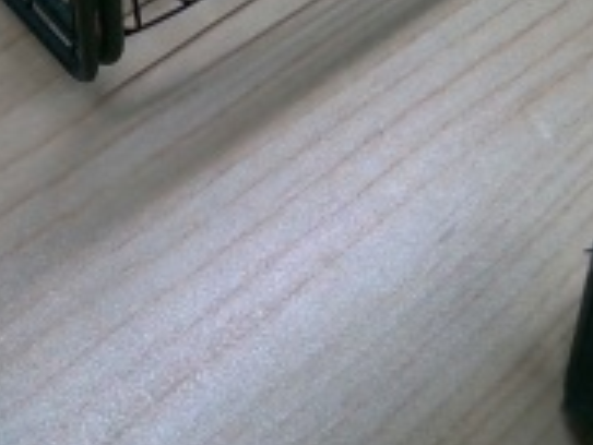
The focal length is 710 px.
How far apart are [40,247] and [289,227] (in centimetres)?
3.9

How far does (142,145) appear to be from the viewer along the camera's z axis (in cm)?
11.6

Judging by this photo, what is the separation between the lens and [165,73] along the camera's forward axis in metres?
0.124

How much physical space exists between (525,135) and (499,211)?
16 mm

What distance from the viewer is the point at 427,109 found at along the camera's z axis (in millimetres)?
129

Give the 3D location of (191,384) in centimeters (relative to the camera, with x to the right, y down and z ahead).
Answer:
(-1.5, 2.3, 9.9)

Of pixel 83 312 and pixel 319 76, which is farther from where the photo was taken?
pixel 319 76

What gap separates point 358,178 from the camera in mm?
120

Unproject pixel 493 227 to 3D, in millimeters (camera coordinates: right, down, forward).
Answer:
(30, 1, 120)

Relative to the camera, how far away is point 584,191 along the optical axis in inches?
4.95

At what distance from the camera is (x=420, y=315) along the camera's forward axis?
0.363ft

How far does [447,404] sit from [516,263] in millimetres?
26

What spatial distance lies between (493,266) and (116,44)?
0.067 metres

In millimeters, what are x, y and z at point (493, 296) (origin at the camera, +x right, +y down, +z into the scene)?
(28, 11, 114)

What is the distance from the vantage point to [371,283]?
11.2 cm

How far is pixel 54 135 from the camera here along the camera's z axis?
114 mm

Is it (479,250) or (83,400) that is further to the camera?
(479,250)

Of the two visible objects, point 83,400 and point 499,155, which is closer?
point 83,400

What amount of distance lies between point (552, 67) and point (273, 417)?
0.081 m

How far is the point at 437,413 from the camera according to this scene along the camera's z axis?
0.342ft
